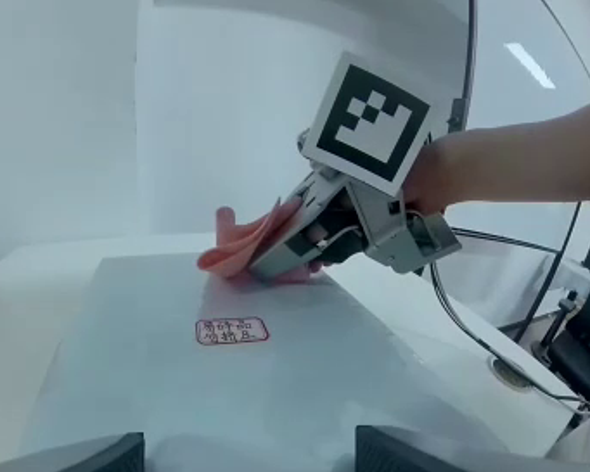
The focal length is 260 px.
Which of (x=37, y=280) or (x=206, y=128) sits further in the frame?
(x=206, y=128)

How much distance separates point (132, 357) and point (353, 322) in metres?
0.127

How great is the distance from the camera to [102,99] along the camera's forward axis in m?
0.423

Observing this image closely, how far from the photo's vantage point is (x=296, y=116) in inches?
24.66

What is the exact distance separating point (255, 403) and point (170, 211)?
1.738 feet

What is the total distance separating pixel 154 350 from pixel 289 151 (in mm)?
565

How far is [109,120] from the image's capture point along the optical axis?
0.439 metres

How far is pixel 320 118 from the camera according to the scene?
0.154 metres

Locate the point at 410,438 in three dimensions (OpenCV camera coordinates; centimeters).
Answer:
(4.0, 6.1, 6.4)

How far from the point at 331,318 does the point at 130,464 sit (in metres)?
0.128

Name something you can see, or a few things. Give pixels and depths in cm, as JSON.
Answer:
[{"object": "cloth", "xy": [244, 239], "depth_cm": 21.6}]

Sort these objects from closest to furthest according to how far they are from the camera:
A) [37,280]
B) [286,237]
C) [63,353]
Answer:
[63,353] → [286,237] → [37,280]

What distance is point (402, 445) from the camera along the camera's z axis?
6.0 centimetres

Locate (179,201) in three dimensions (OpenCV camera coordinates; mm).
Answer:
(-247, -84, 543)

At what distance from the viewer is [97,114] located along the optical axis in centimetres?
42.7

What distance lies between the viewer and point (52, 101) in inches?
14.98

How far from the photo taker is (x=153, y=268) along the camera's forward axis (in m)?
0.178

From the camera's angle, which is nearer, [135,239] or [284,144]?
[135,239]
